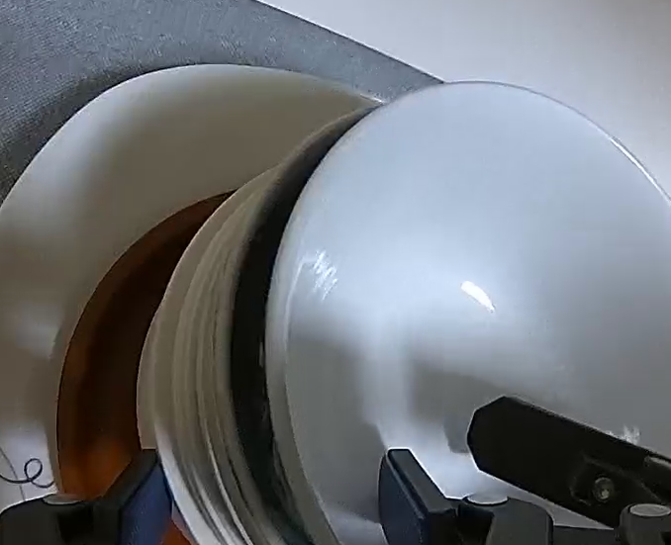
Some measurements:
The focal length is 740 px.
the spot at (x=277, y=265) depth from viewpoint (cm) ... 12
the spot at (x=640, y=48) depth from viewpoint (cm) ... 38
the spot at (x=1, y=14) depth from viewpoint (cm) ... 22
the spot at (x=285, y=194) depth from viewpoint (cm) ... 13
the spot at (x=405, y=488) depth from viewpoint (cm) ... 12
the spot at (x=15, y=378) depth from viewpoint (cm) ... 18
